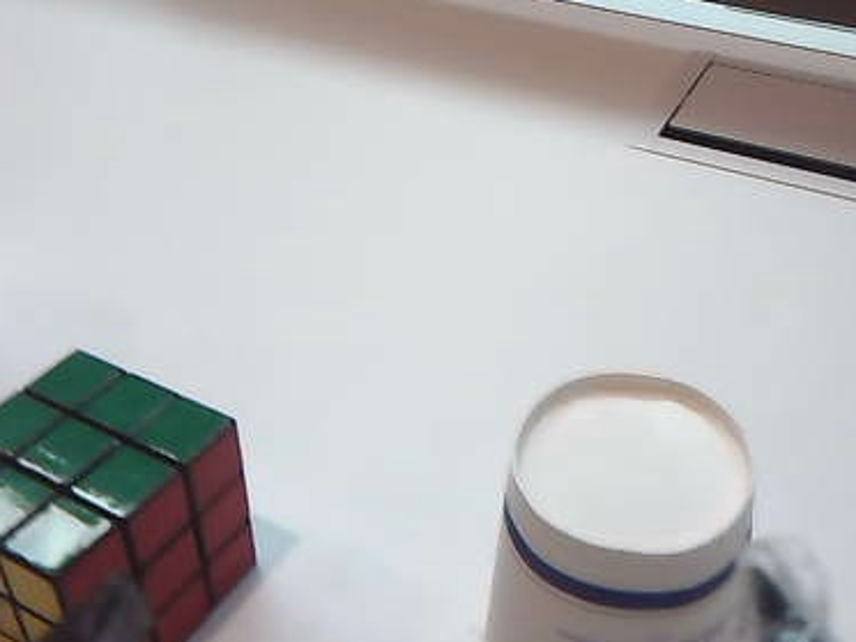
Which side of the paper cup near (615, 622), left or right from the camera's view, can a gripper come in from sideways with no risk of bumping the puzzle cube near (100, 477)?
A: left B: right
Answer:
B
Seen from the camera, does reaching the paper cup from its left put the hand between the puzzle cube near (100, 477) and the paper cup?
A: no B: yes
Answer:
B
Sweeping your gaze up the frame from its lower edge, which would you notice first, the paper cup or the puzzle cube near (100, 477)?
A: the paper cup B: the puzzle cube
Answer:
A
